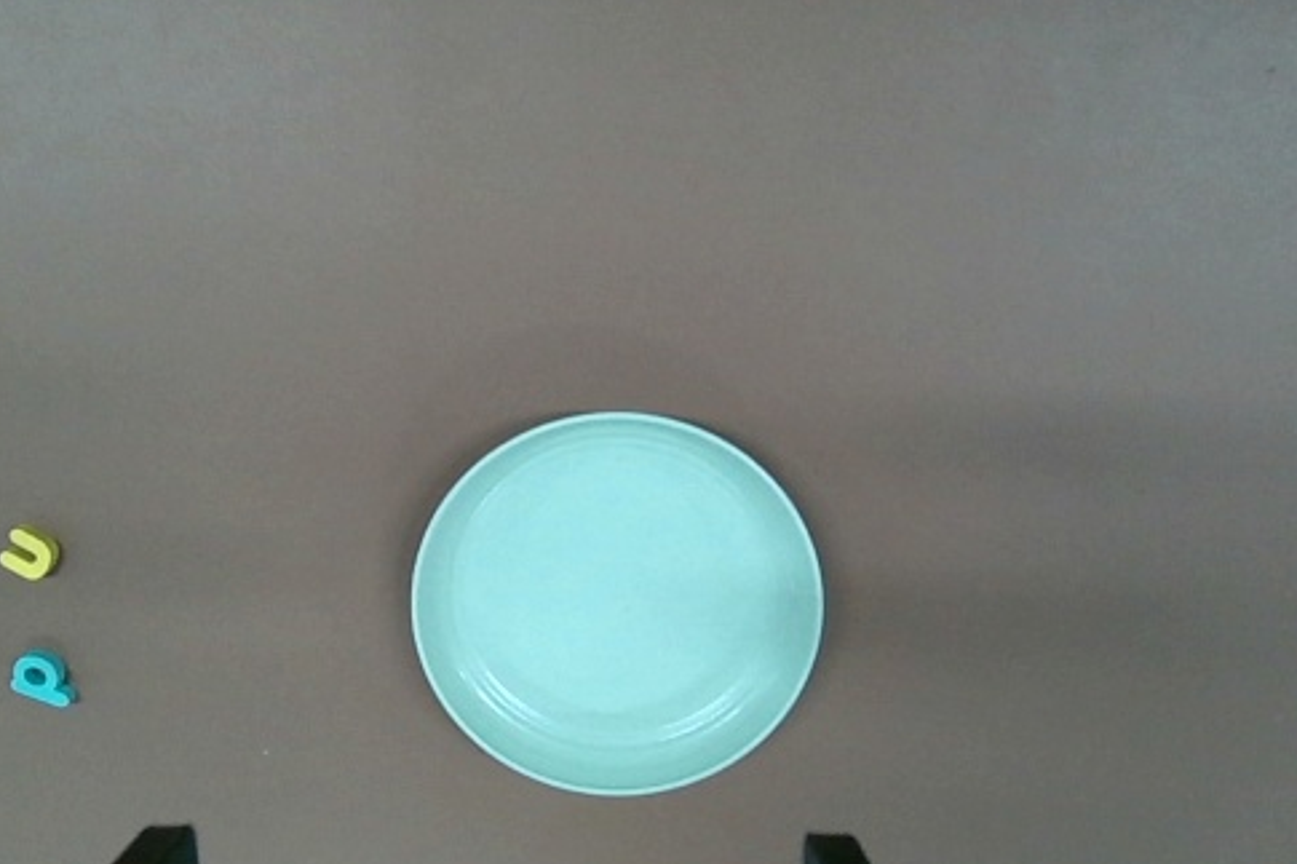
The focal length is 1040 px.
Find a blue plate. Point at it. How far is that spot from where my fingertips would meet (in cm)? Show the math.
Where the fingertips would meet: at (510, 857), depth ≈ 16.4 cm
Blue plate: at (616, 581), depth ≈ 51.5 cm
Ahead = object depth - fingertip depth = 51.5 - 16.4 = 35.1 cm
Right of the fingertips ≈ 2.9 cm
Down from the fingertips ≈ -0.9 cm
Distance = sqrt(ahead^2 + right^2 + down^2) = sqrt(35.1^2 + 2.9^2 + (-0.9)^2) = 35.2 cm
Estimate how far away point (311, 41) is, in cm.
45.8
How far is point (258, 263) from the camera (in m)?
0.48
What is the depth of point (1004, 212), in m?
0.47
